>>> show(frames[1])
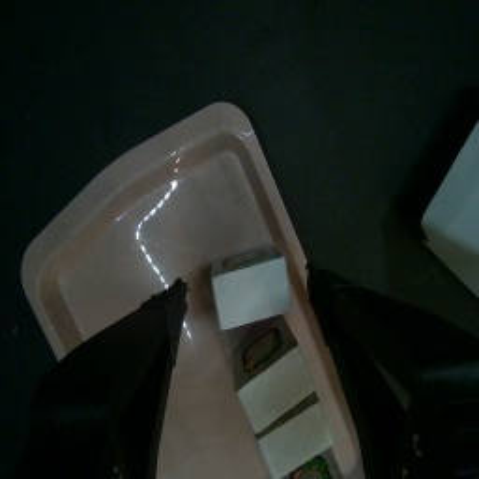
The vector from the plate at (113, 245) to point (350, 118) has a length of 0.165 m.
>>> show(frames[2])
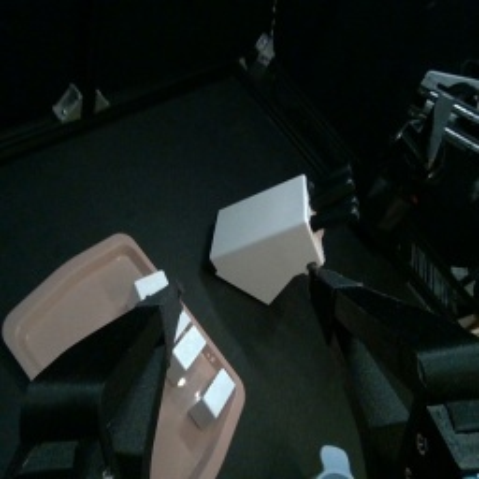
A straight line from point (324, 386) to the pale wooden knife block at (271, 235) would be 0.184 m long.
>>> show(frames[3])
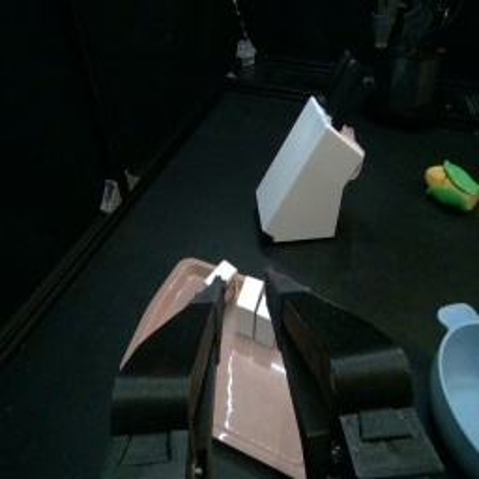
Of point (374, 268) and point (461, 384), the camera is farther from point (374, 268).
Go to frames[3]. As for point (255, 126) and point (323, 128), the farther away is point (255, 126).
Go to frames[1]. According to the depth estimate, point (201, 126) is 0.177 m from the camera.
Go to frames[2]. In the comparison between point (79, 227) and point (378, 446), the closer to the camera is point (378, 446).
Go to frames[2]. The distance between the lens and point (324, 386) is 0.409 m.
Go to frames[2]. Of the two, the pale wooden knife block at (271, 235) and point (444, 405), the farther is the pale wooden knife block at (271, 235).
